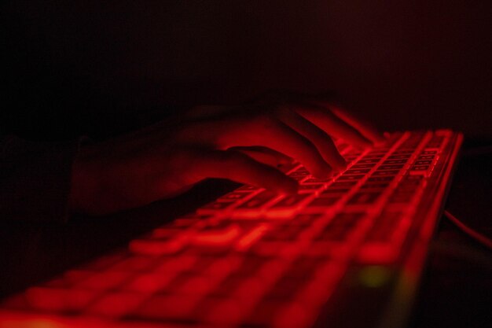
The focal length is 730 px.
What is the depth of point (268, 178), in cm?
27.7
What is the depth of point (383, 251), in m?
0.207
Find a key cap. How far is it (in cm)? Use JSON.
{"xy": [59, 299], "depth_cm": 20.3}
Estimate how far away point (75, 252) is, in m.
0.271
